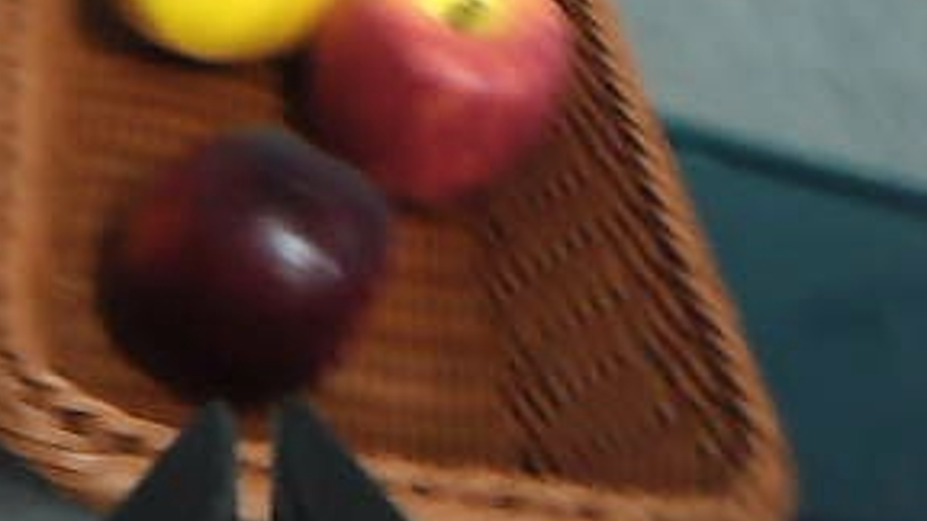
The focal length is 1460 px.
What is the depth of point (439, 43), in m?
0.381
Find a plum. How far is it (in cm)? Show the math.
Position in the image: (246, 262)
Edge pixels: (167, 384), (310, 147)
Span in the image = √((310 − 167)² + (384 − 147)²) = 277 px
Actual span ≈ 6.4 cm
Depth = focal length × actual span / span in the image = 1460 × 6.4 / 277 = 33.7 cm
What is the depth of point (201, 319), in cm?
32.1
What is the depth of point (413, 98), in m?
0.380
